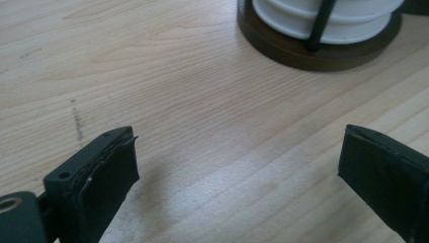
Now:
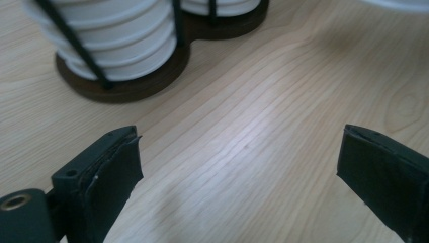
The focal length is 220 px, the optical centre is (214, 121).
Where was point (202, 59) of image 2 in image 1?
[405, 36]
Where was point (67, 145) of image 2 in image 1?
[259, 107]
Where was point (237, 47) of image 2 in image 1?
out of view
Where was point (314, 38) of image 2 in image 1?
out of view
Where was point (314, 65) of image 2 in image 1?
out of view
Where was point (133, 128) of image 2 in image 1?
on the gripper
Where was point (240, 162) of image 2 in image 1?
out of view
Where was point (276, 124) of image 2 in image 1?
out of view
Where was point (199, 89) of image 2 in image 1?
[411, 72]
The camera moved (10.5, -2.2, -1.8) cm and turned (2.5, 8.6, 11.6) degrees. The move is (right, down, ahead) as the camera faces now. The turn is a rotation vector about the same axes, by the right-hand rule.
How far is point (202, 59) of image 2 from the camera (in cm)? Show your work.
In image 1: (405, 36)
Lens distortion: small
Corrected for the turn = (405, 36) rotated by (-2.5, -8.6, -11.6) degrees = (334, 26)
Shift in x = 334 − 202 = 132 px
Pixels from centre = 334 − 214 = 120 px
Depth = (focal length × move right − pixels from centre × move ahead) / shift = (220 × 10.5 − 120 × (-1.8)) / 132 = (2310 − (-216)) / 132 = 2526 / 132 = 19.1 cm
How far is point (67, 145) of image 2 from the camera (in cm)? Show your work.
In image 1: (259, 107)
Lens distortion: small
Corrected for the turn = (259, 107) rotated by (-2.5, -8.6, -11.6) degrees = (223, 111)
Shift in x = 223 − 67 = 156 px
Pixels from centre = 223 − 214 = 9 px
Depth = (focal length × move right − pixels from centre × move ahead) / shift = (220 × 10.5 − 9 × (-1.8)) / 156 = (2310 − (-16.2)) / 156 = 2326.2 / 156 = 14.9 cm
